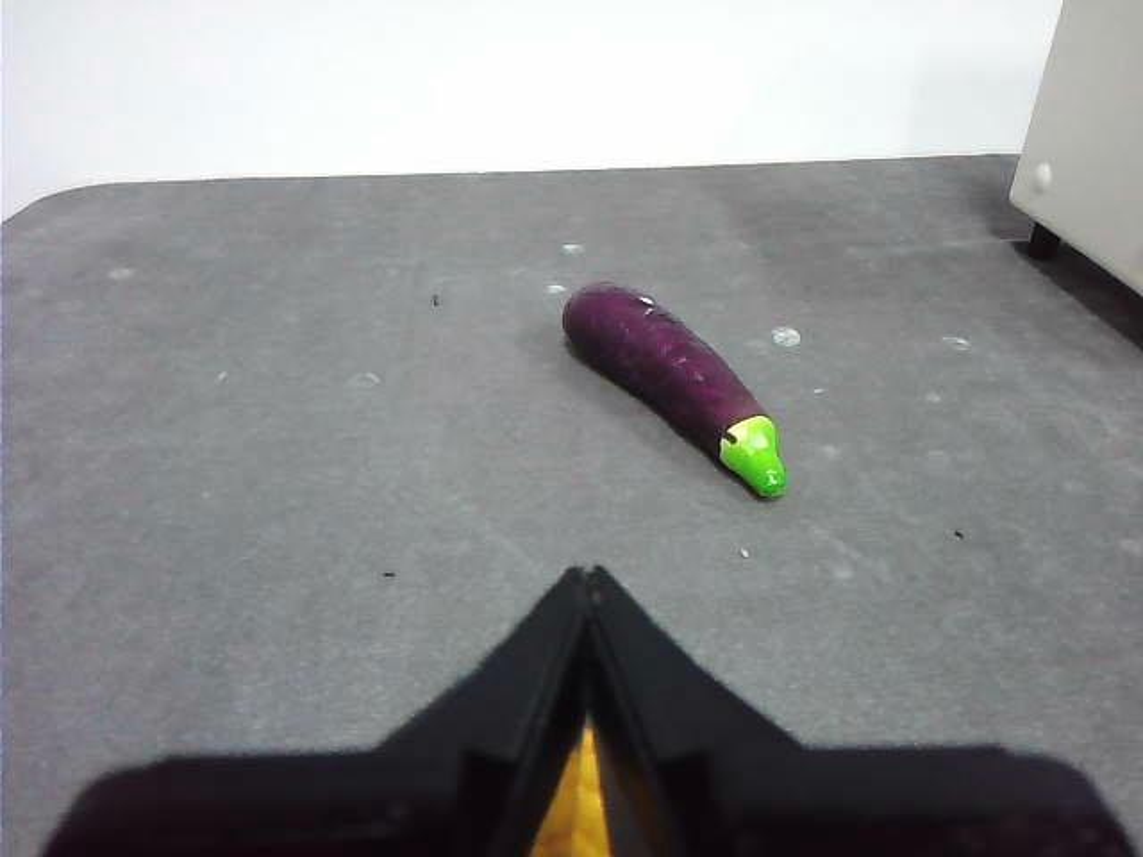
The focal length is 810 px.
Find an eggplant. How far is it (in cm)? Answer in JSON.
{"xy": [620, 331], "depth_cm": 39.3}
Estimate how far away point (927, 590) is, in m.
0.295
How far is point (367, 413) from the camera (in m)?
0.398
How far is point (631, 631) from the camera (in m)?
0.105
